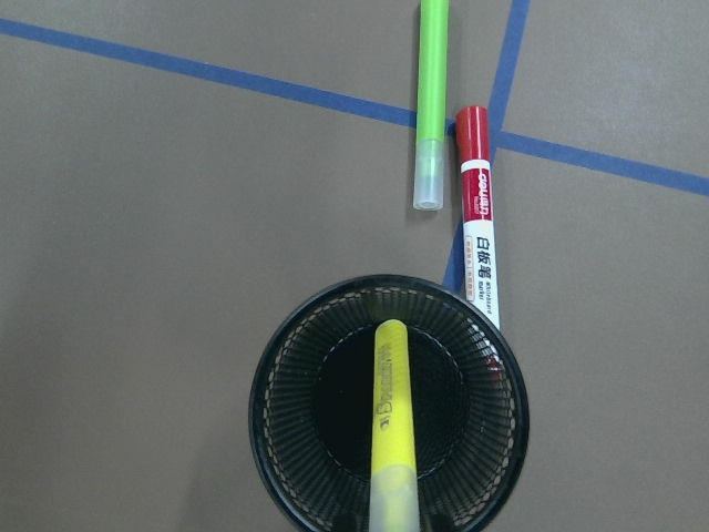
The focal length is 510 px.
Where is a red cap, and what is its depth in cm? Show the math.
Pixel: (471, 121)
Edges: (469, 107), (475, 159)
Apparent size = √((475 − 469)² + (159 − 107)²) = 52 px
Actual size ≈ 2.9 cm
Distance = focal length × actual size / apparent size = 510 × 2.9 / 52 = 28.4 cm
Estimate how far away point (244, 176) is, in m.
0.290
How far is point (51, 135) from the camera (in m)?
0.304
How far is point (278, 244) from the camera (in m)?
0.280
